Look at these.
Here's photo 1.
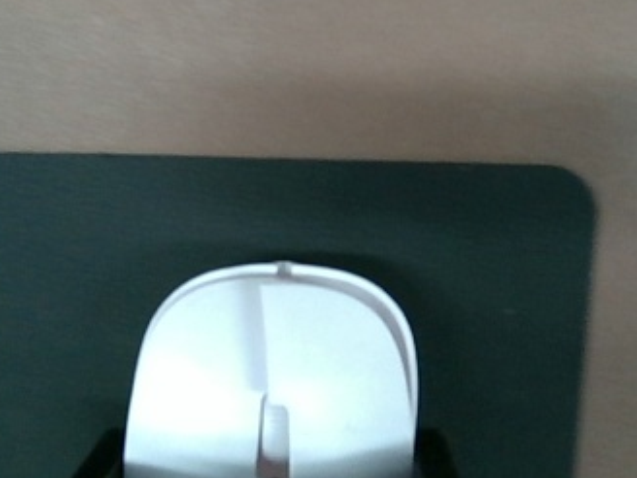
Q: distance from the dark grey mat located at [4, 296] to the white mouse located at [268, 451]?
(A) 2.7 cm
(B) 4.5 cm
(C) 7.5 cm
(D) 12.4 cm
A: C
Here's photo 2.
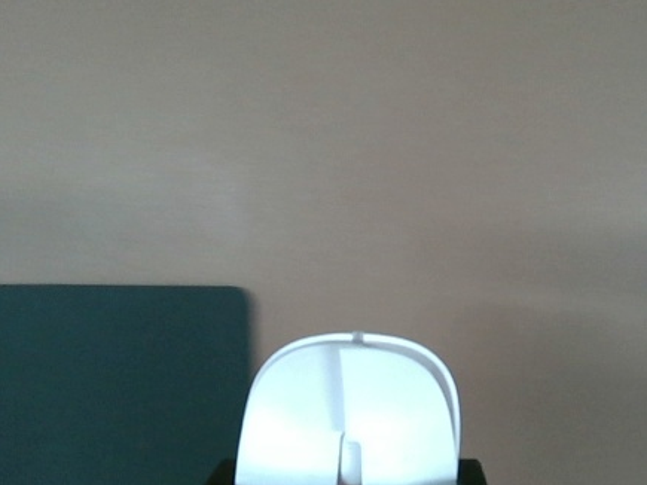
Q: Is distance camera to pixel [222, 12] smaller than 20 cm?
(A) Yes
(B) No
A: B
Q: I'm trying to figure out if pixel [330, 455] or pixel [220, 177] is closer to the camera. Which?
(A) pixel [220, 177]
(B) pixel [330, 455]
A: B
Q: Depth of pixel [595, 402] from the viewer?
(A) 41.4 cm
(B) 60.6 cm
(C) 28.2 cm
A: C
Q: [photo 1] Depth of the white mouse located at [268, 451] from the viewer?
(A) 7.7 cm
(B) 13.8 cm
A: B
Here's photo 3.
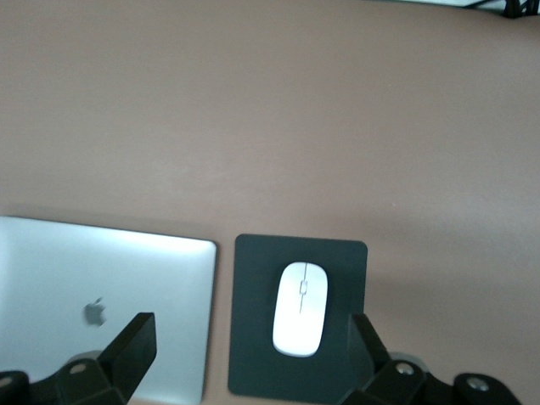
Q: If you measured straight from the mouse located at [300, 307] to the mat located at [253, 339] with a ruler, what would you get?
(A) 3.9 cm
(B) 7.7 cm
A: B
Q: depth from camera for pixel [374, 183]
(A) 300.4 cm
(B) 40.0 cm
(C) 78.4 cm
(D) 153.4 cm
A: B
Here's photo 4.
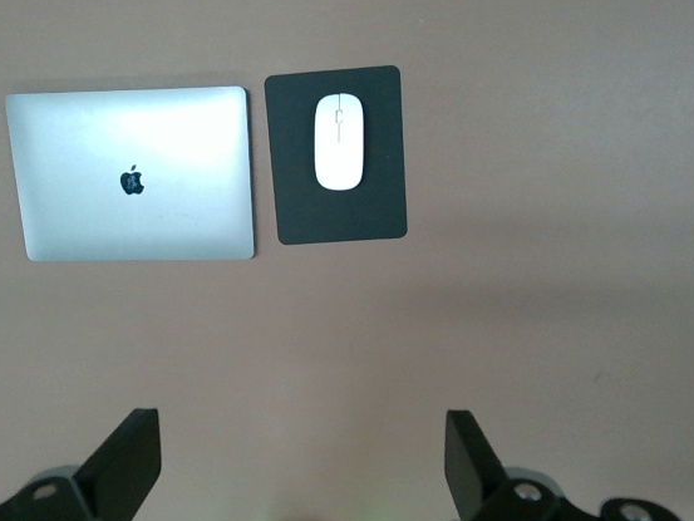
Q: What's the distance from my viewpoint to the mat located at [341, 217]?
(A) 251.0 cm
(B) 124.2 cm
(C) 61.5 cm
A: C
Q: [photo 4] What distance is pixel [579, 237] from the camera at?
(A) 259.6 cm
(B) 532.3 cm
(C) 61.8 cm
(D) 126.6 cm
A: C
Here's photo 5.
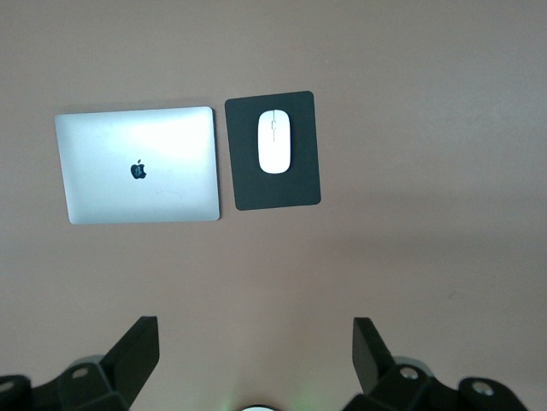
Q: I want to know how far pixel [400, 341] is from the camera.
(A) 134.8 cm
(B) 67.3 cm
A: B
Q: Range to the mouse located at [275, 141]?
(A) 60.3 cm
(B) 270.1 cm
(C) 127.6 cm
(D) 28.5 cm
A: A
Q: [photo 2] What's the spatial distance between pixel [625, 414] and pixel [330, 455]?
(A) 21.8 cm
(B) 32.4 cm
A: A
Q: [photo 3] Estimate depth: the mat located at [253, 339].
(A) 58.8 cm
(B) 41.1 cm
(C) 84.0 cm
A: B
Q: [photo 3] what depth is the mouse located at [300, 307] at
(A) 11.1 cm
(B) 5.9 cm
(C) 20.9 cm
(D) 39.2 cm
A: D
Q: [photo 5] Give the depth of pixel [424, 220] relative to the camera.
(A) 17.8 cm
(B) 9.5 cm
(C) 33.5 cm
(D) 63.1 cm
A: D
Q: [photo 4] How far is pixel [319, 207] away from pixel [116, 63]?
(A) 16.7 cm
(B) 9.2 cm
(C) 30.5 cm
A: C
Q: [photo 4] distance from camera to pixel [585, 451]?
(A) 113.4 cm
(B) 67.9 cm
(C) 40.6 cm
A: B
